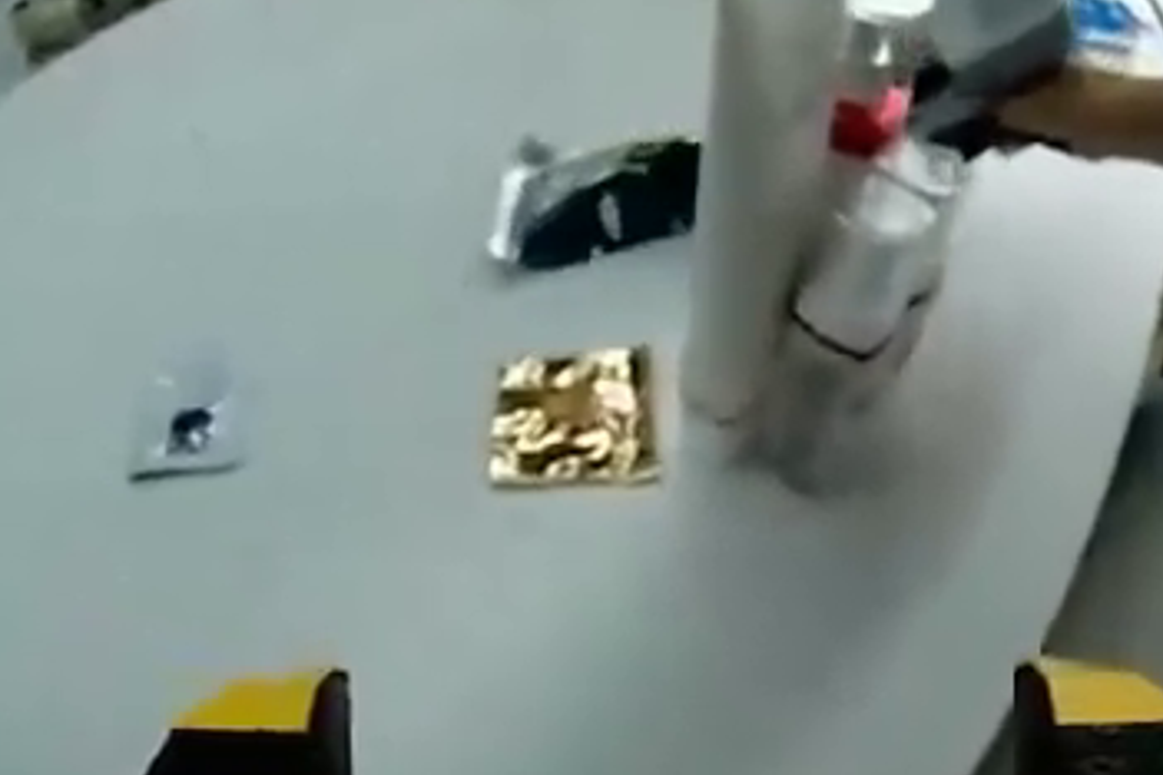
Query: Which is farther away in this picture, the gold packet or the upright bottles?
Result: gold packet
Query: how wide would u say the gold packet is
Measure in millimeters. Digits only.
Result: 64
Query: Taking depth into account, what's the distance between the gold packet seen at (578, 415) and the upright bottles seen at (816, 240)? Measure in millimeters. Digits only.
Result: 127
